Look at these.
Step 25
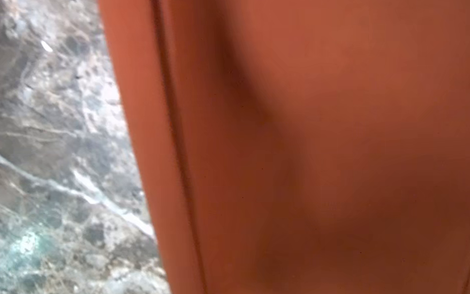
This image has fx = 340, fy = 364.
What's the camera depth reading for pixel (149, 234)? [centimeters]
11.9 cm or so.
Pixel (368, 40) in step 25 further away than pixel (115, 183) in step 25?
No
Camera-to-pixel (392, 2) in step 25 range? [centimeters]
8.7 cm or so.
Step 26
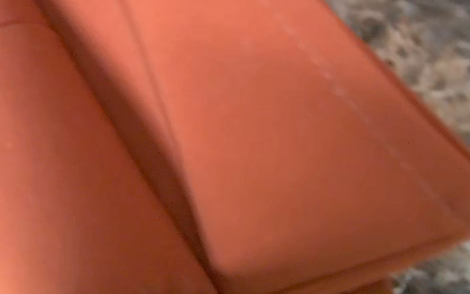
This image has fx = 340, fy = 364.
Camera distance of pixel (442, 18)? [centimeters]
7.6 cm.
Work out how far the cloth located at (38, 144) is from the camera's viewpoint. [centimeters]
It's roughly 8.7 cm from the lens.
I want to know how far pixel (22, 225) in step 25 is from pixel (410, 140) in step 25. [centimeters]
approx 13.8 cm
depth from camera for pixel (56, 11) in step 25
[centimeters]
The camera is 10.0 cm from pixel (56, 11) in step 25.
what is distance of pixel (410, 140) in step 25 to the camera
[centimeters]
9.7 cm, roughly.
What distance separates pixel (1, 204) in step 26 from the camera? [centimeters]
Depth: 8.7 cm.
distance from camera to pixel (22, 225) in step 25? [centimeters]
The camera is 12.7 cm from pixel (22, 225) in step 25.
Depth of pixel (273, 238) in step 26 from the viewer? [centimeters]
Approximately 9.1 cm.
